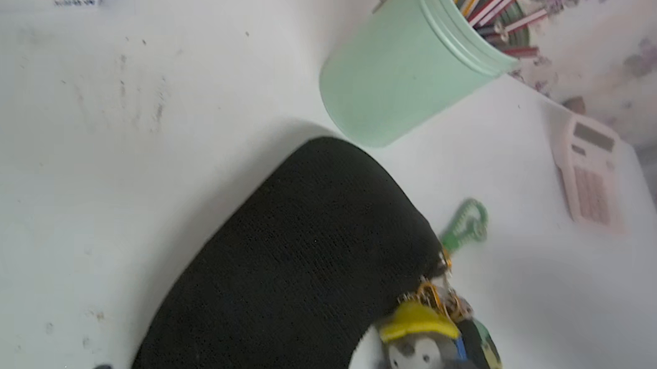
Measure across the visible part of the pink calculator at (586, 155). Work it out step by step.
Real span ≈ 14.7 cm
Edge pixels: (585, 116), (589, 224)
Span in pixels = √((589 - 585)² + (224 - 116)²) = 108 px
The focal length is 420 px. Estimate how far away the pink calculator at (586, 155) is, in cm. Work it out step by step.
Distance = focal length × real span / span in pixels = 420 × 14.7 / 108 = 57.2 cm
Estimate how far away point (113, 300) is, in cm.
26.3
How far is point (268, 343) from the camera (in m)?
0.270
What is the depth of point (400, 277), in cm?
33.7
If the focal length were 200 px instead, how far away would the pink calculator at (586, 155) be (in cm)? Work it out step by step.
Distance = focal length × real span / span in pixels = 200 × 14.7 / 108 = 27.2 cm
